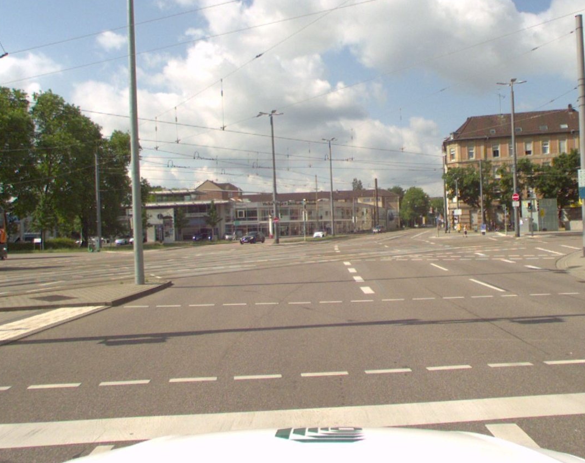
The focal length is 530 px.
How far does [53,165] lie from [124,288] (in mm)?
70599

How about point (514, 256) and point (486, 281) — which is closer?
point (486, 281)

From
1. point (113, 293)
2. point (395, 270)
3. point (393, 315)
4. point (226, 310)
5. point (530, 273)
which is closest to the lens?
point (393, 315)

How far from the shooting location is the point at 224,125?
21139 mm

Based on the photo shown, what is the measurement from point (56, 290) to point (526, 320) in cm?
1272

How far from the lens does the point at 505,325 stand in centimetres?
826

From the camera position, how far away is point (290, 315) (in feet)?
32.4

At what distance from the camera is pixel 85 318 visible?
1003 cm

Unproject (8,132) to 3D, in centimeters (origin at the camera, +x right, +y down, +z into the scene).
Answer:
(-2941, -1014, 5645)

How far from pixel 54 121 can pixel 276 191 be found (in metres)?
30.9

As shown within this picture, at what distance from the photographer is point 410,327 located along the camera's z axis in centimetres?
829

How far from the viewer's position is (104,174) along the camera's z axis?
68962 mm

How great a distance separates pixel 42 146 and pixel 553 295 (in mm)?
64043

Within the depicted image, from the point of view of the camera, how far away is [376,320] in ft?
29.5

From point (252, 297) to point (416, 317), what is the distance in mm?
4658

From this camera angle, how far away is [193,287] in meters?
15.0

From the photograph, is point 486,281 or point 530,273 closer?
point 486,281

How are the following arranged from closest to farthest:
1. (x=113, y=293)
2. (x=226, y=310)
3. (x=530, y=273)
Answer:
(x=226, y=310) < (x=113, y=293) < (x=530, y=273)

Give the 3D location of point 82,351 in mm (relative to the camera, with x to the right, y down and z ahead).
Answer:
(-2777, 1562, 7221)

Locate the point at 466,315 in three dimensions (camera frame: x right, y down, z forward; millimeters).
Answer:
(3133, 1473, 9432)

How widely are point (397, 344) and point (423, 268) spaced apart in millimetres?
13036

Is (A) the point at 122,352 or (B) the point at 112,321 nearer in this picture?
(A) the point at 122,352

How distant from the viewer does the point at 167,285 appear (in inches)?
598
